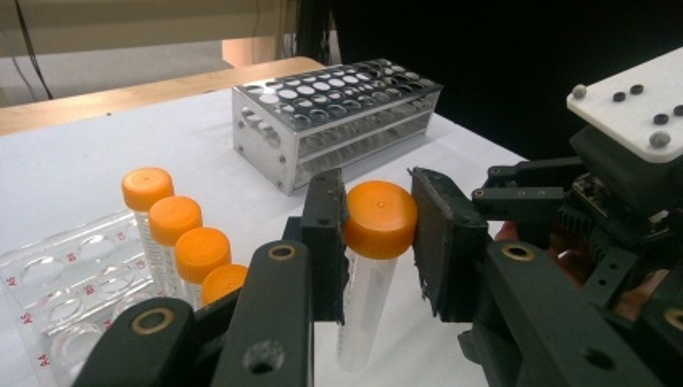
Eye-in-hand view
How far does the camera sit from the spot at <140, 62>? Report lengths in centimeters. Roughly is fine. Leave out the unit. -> 214
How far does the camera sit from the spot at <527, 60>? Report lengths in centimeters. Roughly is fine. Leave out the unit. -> 92
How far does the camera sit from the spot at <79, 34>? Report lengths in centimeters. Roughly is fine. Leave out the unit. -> 128
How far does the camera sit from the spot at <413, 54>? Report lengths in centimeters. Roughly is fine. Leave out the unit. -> 121
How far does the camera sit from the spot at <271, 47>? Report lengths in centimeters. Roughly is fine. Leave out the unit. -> 181
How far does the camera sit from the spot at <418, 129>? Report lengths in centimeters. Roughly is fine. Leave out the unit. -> 47
